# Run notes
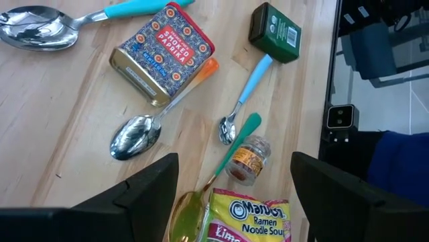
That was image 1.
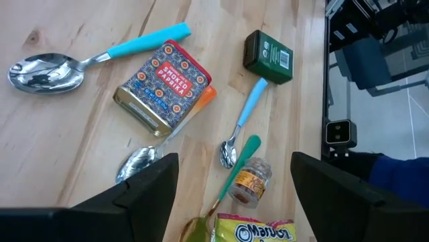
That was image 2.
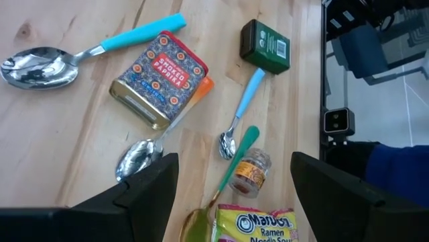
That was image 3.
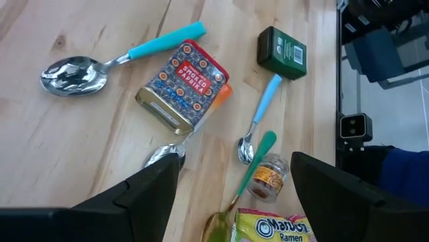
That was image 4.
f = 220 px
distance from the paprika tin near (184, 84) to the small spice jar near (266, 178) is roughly 5.8 inches
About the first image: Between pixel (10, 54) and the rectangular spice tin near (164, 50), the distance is 4.8 inches.
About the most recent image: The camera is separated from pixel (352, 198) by 2.6 inches.
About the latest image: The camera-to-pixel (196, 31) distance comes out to 11.0 inches.
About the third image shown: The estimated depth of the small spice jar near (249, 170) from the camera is 10.3 inches.
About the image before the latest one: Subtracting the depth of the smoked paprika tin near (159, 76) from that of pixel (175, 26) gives 2.2 inches.
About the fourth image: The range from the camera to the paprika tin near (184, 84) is 8.7 inches.
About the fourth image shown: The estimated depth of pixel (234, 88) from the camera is 12.2 inches.
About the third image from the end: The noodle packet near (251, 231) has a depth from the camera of 9.6 inches.
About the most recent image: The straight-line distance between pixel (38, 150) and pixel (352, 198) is 9.0 inches.
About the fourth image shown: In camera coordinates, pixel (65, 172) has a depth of 7.6 inches.
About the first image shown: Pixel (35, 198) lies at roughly 6.9 inches from the camera.
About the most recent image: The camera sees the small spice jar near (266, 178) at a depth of 10.4 inches.
